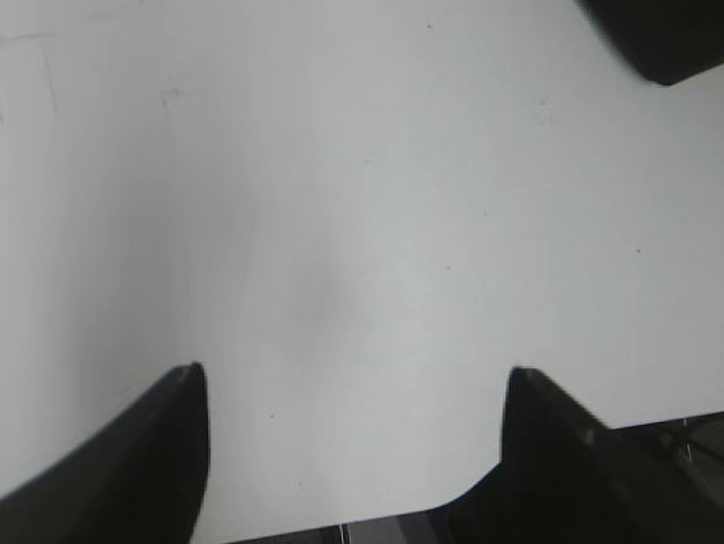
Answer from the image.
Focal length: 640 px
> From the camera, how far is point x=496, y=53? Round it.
0.30m
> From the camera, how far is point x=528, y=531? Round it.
0.11m
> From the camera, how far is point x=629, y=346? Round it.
0.31m
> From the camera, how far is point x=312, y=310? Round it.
0.31m
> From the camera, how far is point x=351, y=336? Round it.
0.31m
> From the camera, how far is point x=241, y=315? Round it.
0.31m
